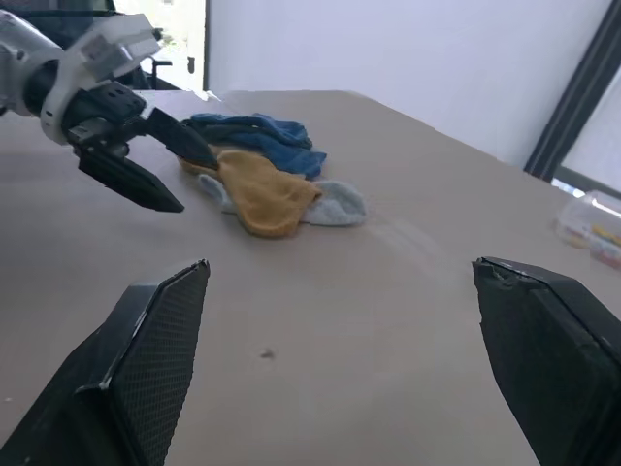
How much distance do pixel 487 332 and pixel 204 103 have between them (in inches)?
25.32

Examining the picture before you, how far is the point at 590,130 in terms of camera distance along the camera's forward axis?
772 millimetres

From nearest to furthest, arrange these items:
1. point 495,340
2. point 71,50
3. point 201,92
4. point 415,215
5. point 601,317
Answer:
point 601,317 → point 495,340 → point 71,50 → point 415,215 → point 201,92

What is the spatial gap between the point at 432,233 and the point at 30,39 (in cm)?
39.9

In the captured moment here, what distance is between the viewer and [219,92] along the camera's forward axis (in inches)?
28.11

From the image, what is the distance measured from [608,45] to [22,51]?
0.90m

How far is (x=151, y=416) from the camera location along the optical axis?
0.07 m

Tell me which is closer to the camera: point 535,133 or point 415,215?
point 415,215

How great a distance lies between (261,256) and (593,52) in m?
0.78

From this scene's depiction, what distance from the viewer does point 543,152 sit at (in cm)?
78.8

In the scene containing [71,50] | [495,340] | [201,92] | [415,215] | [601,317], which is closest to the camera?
[601,317]

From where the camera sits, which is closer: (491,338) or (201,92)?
(491,338)

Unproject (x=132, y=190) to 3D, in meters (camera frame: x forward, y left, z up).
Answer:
(0.294, 0.133, 0.032)

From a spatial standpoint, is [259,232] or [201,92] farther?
[201,92]

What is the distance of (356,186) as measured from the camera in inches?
18.92

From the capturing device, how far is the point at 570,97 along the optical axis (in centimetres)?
75.2

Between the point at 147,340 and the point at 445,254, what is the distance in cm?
36.0

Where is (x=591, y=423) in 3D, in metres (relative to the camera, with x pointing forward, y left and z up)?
(0.059, -0.045, -0.030)

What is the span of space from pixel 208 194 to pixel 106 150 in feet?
0.41

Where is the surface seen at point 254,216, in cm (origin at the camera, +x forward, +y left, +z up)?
(36.2, 4.7, 1.5)

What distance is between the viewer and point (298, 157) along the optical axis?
498 millimetres

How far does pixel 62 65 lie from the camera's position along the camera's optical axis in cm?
27.4

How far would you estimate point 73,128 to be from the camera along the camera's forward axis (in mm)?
284
